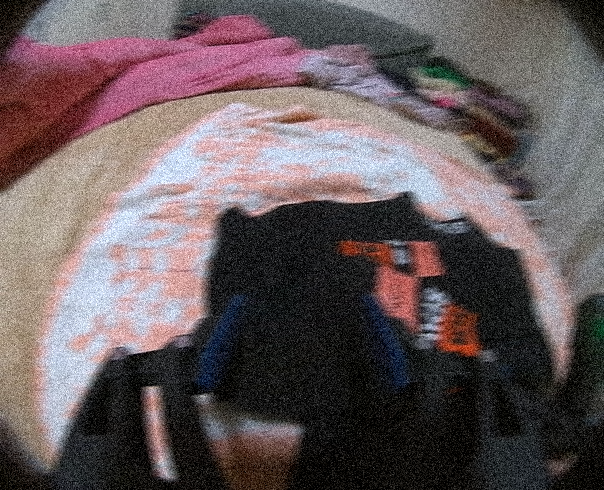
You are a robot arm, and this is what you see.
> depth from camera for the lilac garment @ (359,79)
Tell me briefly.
I'd estimate 80cm.
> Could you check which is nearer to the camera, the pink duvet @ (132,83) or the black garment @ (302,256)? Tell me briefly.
That's the black garment.
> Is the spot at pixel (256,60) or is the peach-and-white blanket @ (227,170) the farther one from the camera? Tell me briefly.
the spot at pixel (256,60)
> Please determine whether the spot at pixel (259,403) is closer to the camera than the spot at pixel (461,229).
yes
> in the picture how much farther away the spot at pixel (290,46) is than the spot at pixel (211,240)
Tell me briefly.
84cm more distance.
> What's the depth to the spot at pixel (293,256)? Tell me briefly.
Roughly 17cm.
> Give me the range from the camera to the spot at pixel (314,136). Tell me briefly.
38cm, roughly.
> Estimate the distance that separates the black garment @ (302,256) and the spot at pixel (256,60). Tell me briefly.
They're about 79cm apart.
